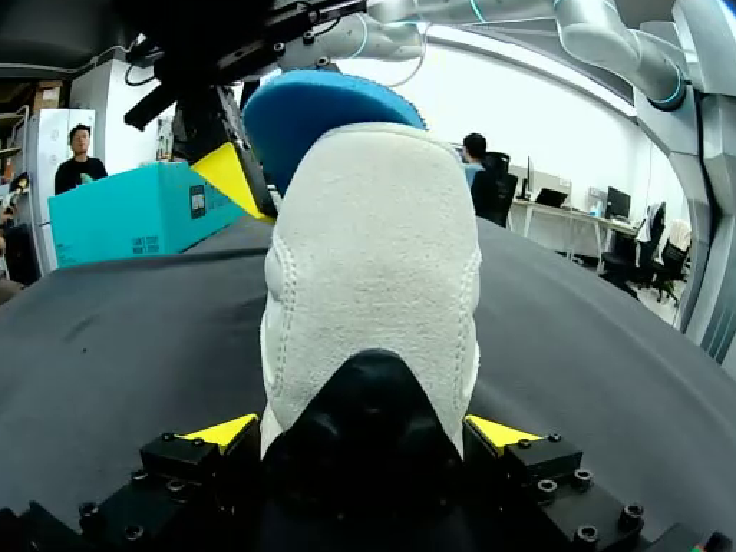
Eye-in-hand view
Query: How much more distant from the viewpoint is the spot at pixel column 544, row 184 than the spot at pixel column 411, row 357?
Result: 303.9 centimetres.
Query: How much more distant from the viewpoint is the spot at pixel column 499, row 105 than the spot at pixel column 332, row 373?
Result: 276.8 centimetres.
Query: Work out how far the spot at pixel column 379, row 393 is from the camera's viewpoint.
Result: 6.9 centimetres.
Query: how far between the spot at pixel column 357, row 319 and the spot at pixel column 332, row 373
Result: 1.5 centimetres.
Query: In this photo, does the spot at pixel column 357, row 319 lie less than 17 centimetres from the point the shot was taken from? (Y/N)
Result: Y.
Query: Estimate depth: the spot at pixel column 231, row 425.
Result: 8.7 centimetres.
